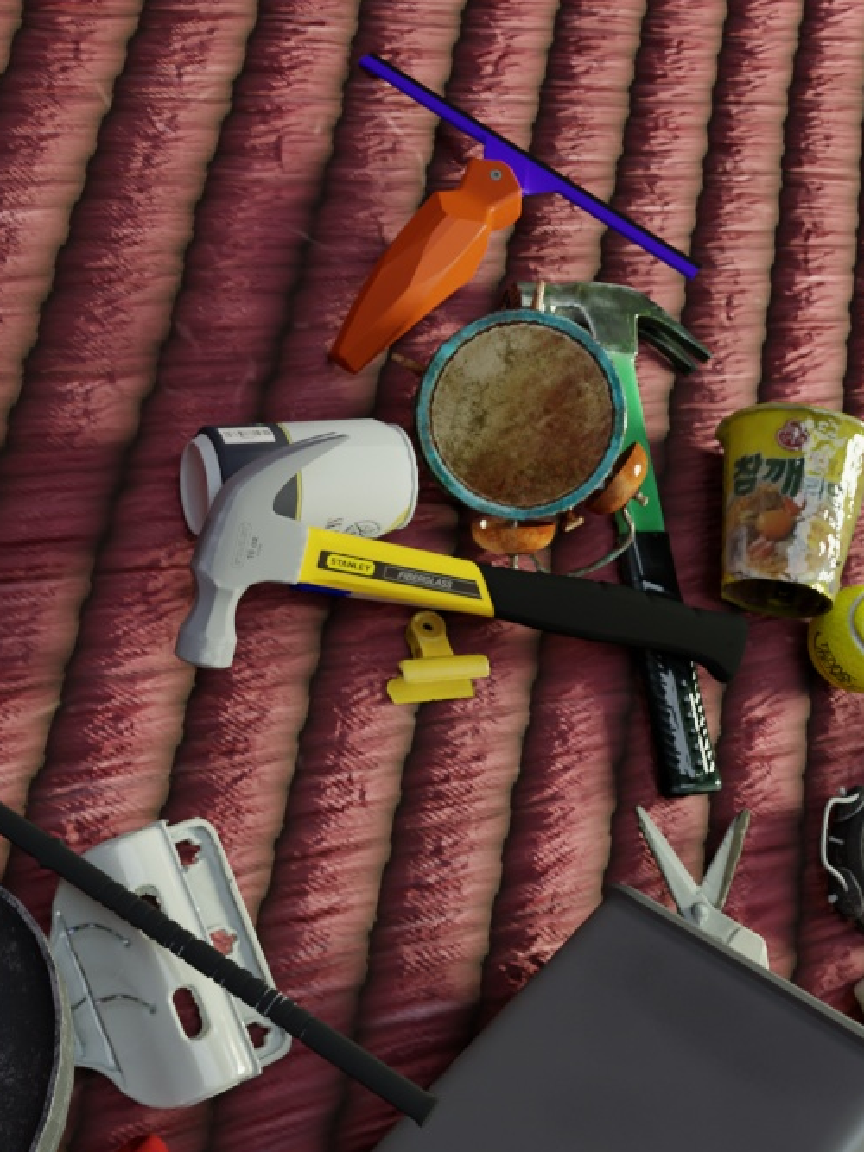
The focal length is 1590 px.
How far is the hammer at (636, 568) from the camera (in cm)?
94.6
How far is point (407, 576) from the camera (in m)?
0.828
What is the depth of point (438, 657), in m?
0.841
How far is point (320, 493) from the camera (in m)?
0.811
